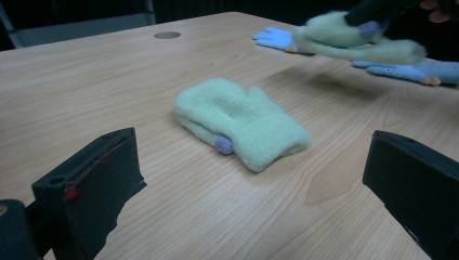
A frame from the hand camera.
Operator: Does the light green mitten near x=232, y=116 stretch wider than 240 mm? (Y/N)
Robot: N
Operator: Tell me the distance from the camera to the blue glove near x=432, y=73.
Robot: Depth: 287 mm.
Operator: Looking at this photo, what's the depth of the light green mitten near x=232, y=116?
Robot: It's 199 mm away.
